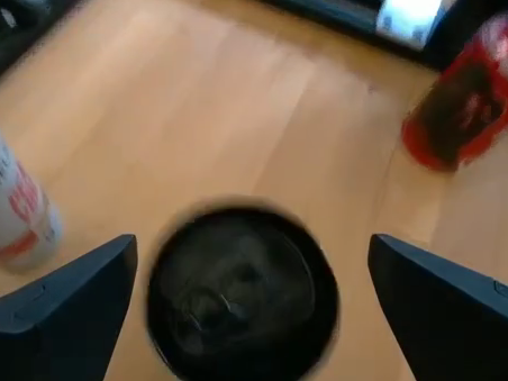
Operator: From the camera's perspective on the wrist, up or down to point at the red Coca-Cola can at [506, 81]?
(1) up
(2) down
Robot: (1)
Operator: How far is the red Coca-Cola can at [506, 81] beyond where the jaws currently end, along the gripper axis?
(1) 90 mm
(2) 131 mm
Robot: (2)
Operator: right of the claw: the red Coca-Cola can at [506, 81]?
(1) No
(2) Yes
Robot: (2)
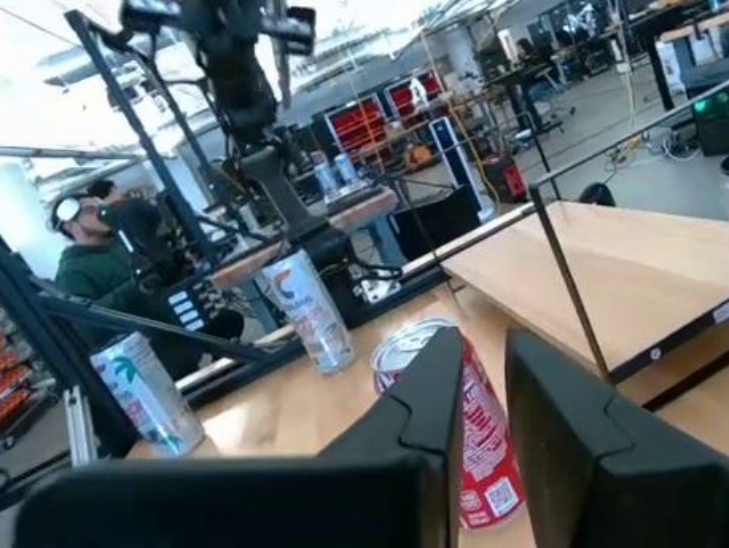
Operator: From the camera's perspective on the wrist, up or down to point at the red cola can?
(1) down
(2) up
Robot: (1)
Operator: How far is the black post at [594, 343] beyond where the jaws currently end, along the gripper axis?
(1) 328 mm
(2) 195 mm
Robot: (2)
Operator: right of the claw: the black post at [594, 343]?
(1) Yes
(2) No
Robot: (1)
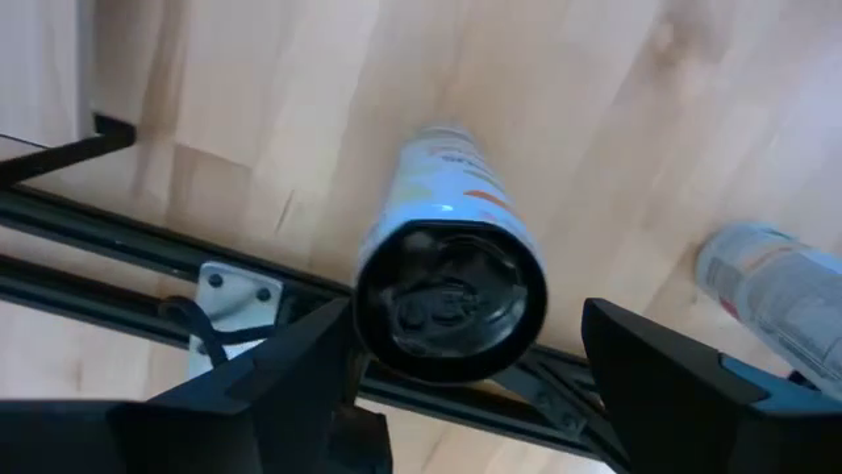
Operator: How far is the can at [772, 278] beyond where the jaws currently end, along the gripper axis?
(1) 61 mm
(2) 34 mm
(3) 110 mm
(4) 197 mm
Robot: (3)
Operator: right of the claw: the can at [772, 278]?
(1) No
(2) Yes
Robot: (2)
